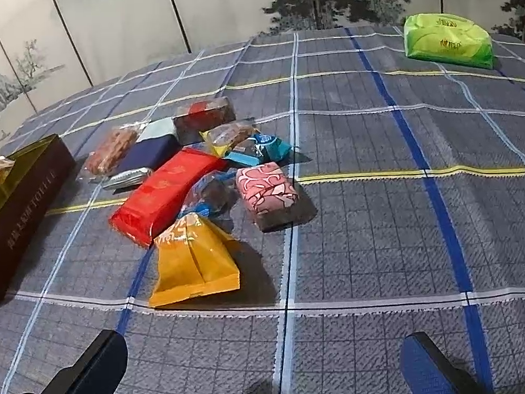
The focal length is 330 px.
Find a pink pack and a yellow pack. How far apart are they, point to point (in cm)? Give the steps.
Pink pack: pixel (269, 191), depth ≈ 21.0 cm
Yellow pack: pixel (195, 263), depth ≈ 17.8 cm
Difference across the image ≈ 6.1 cm
Depth difference = 21.0 − 17.8 = 3.2 cm
Total distance = √(difference across the image² + depth difference²) = √(6.1² + 3.2²) = 6.9 cm
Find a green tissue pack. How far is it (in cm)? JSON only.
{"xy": [447, 39], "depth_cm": 33.6}
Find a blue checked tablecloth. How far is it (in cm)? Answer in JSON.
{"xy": [418, 224], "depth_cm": 19.5}
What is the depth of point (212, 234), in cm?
18.1
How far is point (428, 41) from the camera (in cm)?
35.0
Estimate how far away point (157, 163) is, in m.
0.292
